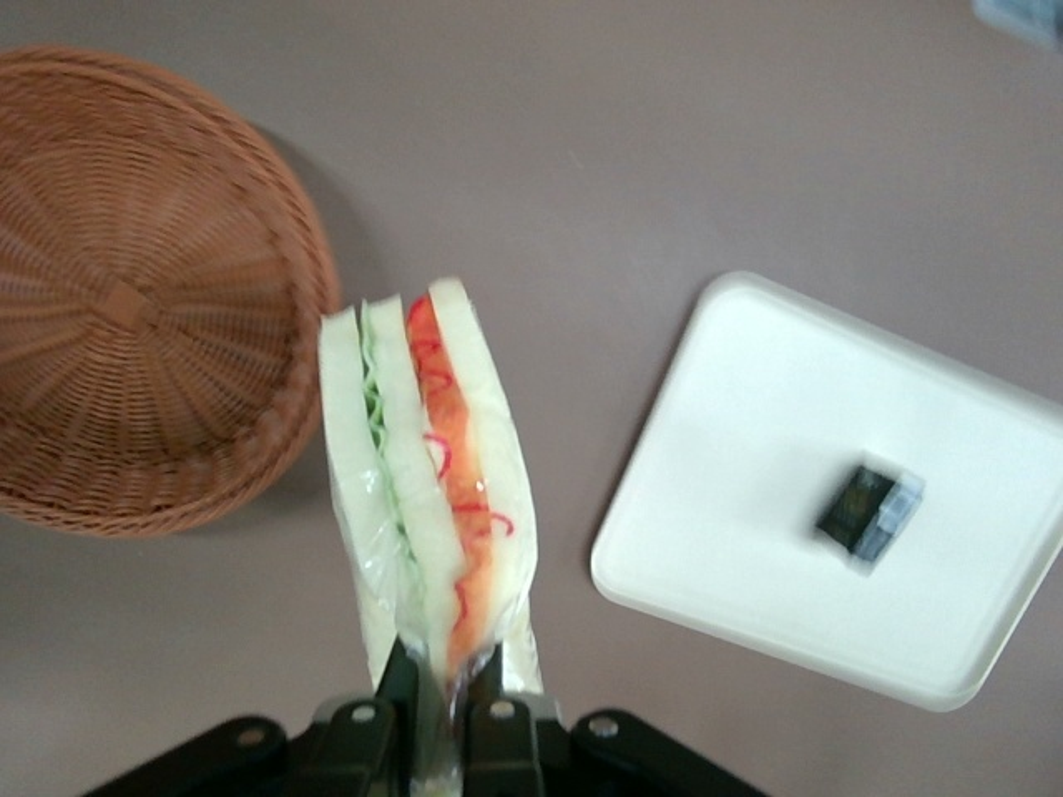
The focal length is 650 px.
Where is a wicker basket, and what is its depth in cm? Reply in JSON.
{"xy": [168, 274], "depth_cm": 42.2}
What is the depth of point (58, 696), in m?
0.487
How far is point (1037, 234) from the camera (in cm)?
48.4
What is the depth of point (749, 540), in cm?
51.5
